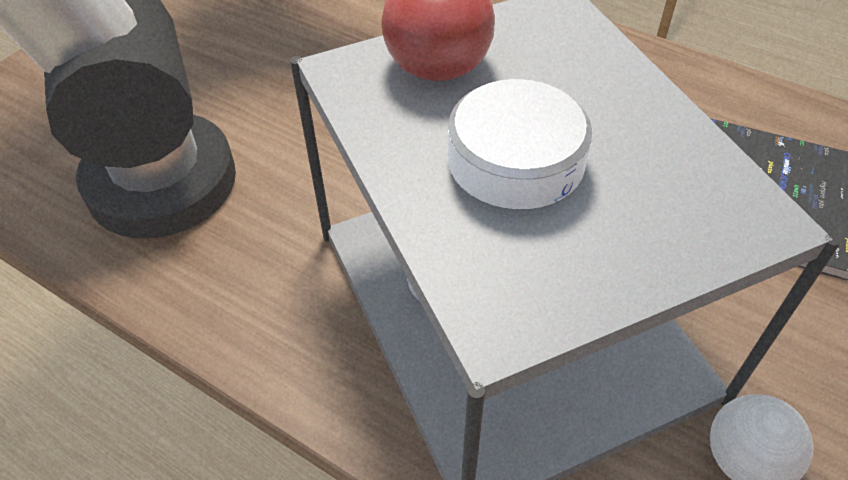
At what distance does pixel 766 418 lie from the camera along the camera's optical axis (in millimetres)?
507

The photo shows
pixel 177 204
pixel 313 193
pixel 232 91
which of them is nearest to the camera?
pixel 177 204

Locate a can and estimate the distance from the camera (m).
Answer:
(518, 144), 0.429 m

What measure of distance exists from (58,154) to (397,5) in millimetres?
467

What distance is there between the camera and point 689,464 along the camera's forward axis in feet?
1.823

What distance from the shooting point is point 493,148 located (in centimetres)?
42.8

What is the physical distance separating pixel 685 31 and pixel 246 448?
1.747 metres

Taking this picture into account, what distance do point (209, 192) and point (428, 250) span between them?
33.6 cm

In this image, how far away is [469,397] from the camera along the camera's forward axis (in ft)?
1.219

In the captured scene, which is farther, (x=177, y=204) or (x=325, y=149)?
(x=325, y=149)

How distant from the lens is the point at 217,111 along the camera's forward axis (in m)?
0.807

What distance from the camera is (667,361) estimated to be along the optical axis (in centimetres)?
59.2

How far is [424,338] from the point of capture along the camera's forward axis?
608 millimetres

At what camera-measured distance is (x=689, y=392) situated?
57.5cm

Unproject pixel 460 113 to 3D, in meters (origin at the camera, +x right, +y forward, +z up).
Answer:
(0.022, 0.446, 0.076)

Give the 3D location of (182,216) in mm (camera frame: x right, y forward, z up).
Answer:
(-221, 684, 22)

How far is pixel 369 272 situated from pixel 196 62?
0.379m

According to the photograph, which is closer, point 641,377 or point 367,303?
point 641,377
